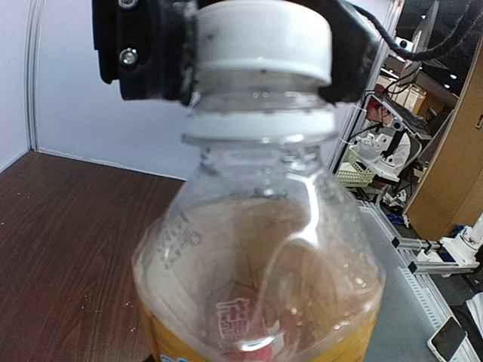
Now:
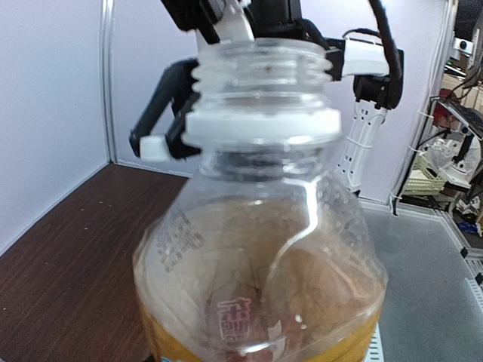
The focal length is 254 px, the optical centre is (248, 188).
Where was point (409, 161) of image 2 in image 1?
[339, 153]
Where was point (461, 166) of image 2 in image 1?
[390, 160]
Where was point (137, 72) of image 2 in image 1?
[64, 50]
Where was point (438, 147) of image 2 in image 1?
[367, 141]
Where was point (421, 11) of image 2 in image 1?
[365, 8]
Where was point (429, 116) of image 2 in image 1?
[362, 110]
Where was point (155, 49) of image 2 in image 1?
[85, 26]
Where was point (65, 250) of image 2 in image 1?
out of view
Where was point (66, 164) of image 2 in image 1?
out of view
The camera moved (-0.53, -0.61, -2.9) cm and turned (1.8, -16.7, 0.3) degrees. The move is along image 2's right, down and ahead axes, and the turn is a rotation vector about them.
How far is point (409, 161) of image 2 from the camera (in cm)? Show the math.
Match in image 1: (339, 153)
Lens distortion: too large to triangulate
Estimated depth ≈ 67.8 cm
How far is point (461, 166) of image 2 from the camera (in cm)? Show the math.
Match in image 1: (390, 160)
Lens distortion: too large to triangulate
Estimated depth ≈ 98.0 cm
